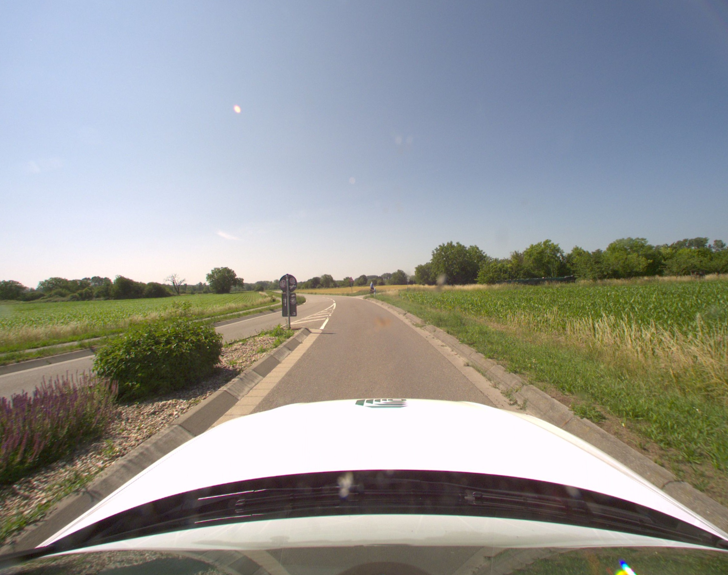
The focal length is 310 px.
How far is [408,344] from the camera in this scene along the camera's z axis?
761 centimetres

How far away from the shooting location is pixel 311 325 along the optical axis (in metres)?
11.8

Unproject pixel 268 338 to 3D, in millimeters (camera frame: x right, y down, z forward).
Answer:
(-2470, 1316, 8261)

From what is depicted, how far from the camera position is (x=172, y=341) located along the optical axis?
4.80 m

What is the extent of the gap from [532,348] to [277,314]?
15.3m

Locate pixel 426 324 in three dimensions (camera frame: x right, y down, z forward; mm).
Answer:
(2169, 1282, 10753)

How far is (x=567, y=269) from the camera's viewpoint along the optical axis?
199ft

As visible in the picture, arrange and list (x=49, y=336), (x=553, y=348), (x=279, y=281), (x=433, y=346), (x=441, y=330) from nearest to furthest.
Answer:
1. (x=553, y=348)
2. (x=433, y=346)
3. (x=441, y=330)
4. (x=279, y=281)
5. (x=49, y=336)

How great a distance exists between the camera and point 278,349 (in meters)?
6.85

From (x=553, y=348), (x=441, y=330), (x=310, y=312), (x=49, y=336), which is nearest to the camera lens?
(x=553, y=348)

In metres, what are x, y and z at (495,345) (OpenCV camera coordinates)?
(2.76, 1.18, 6.40)

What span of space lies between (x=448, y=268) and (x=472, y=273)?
207 inches

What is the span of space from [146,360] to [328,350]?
3542 mm

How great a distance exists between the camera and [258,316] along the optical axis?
17681 millimetres

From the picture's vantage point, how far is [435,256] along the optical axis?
237 feet

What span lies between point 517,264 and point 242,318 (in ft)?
202

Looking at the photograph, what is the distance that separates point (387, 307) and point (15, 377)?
15489 mm

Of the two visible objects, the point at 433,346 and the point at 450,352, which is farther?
the point at 433,346

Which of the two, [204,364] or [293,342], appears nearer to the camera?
[204,364]

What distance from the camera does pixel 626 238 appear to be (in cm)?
5981

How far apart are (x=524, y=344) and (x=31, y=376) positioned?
32.6ft

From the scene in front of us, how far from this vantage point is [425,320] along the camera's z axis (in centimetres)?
1128

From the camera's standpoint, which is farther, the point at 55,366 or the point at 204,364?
the point at 55,366
